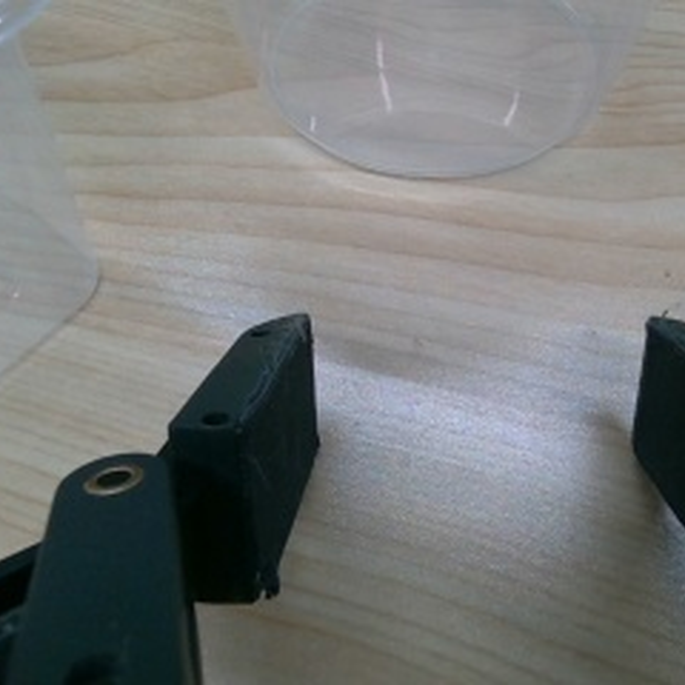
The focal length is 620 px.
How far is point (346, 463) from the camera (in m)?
0.106
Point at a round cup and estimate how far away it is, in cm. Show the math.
Pixel: (435, 89)
Edges: (264, 88), (606, 88)
Apparent span = 606 - 264 = 342 px
True span ≈ 8.5 cm
Distance = focal length · true span / apparent span = 620 · 8.5 / 342 = 15.4 cm
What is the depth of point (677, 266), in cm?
12.7
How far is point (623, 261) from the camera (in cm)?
12.8
